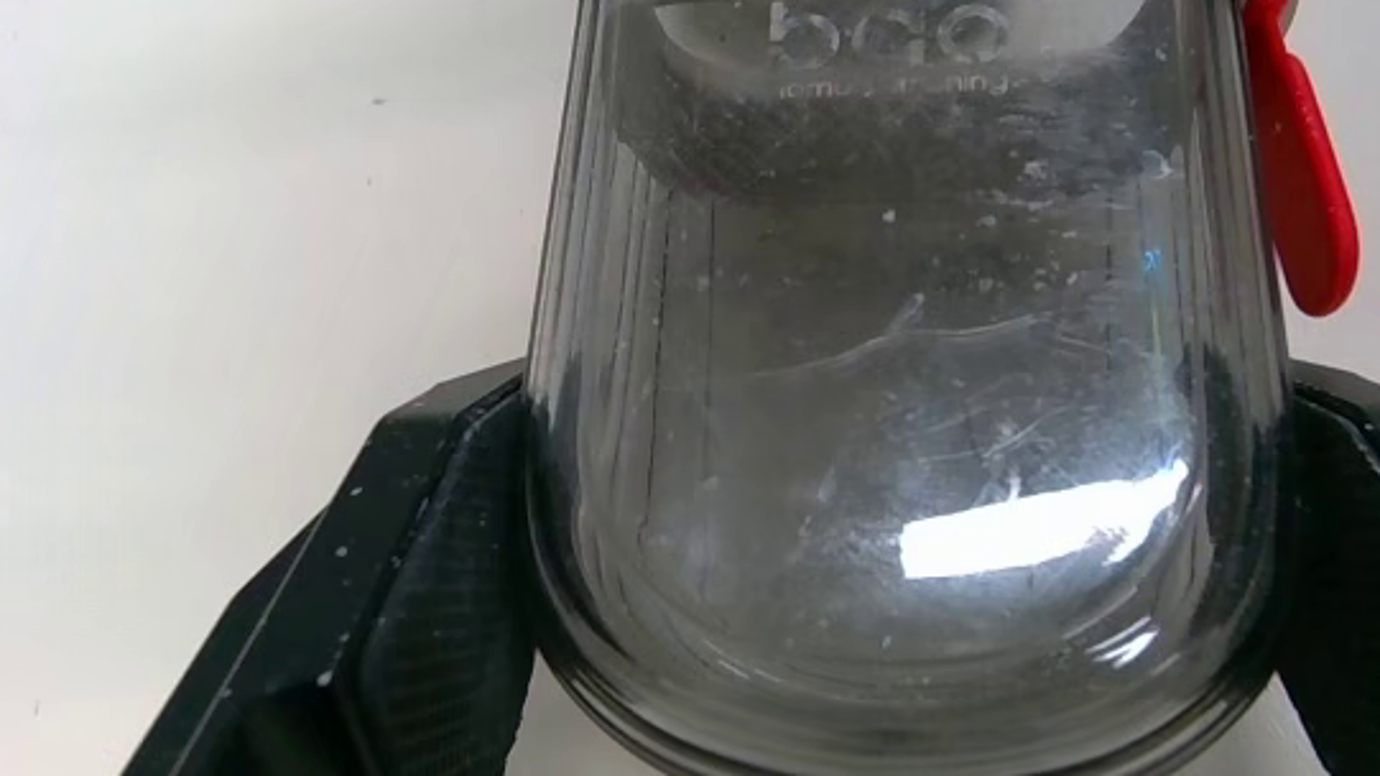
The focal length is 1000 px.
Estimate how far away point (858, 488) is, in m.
0.078
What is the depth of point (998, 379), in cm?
8.0
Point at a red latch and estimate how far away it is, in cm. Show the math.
Location: (1299, 174)
Edge pixels: (1245, 15), (1340, 308)
Apparent size = sqrt((1340 - 1245)**2 + (308 - 15)**2) = 308 px
Physical size ~ 3.1 cm
Depth = focal length * physical size / apparent size = 1000 * 3.1 / 308 = 10.1 cm
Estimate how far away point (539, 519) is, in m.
0.081
